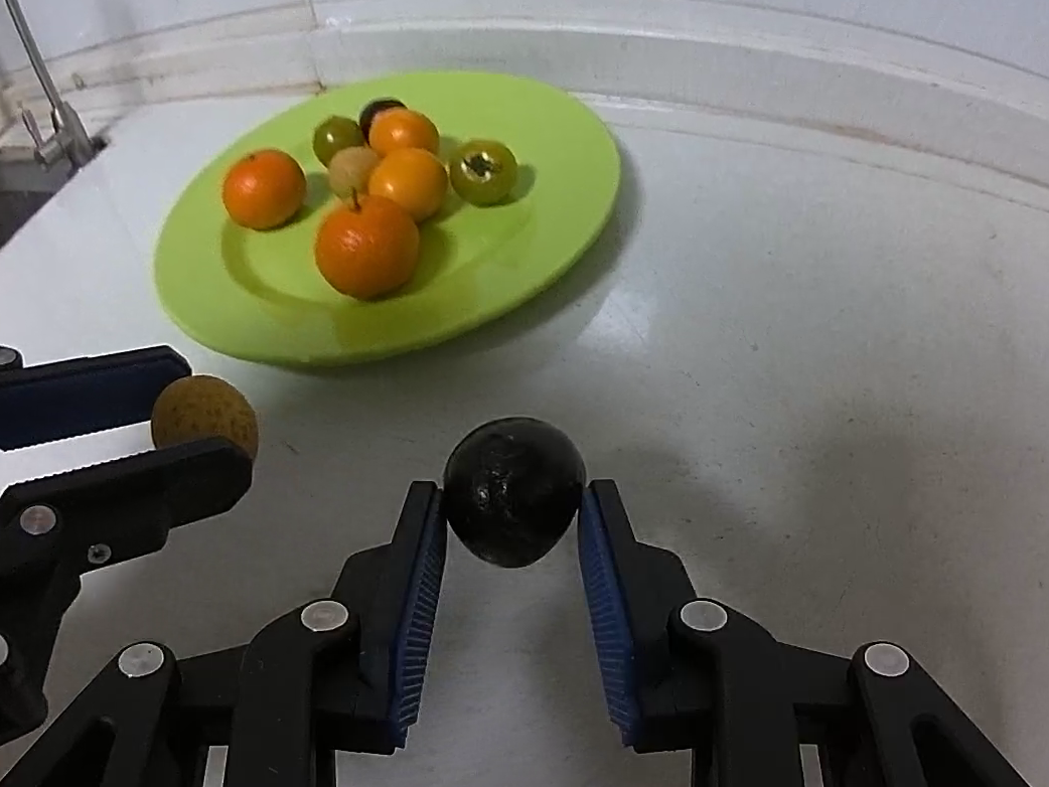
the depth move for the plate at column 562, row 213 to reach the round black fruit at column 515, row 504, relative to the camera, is closer
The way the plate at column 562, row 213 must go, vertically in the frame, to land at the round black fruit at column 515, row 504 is down.
